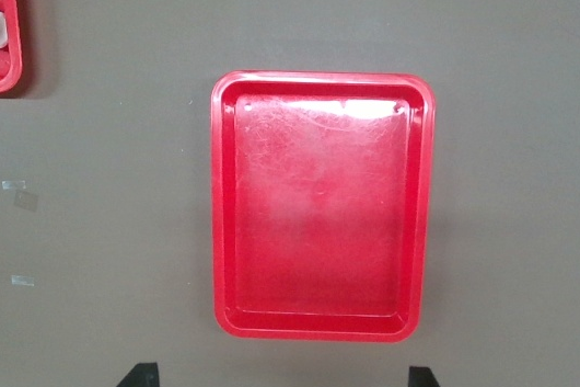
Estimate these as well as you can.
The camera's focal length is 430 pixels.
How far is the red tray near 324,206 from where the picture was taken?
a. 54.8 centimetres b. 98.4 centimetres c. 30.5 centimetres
a
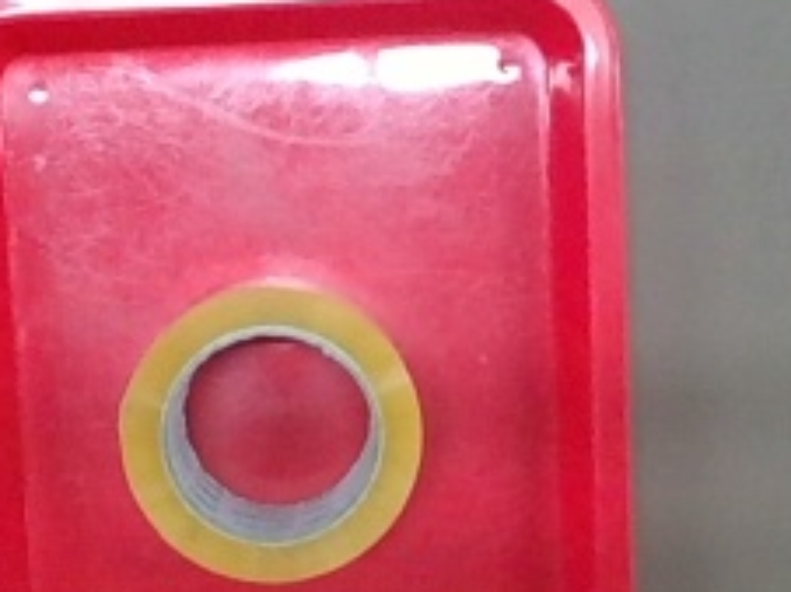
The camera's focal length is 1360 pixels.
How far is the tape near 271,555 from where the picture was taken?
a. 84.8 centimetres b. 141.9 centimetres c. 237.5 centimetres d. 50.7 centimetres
d
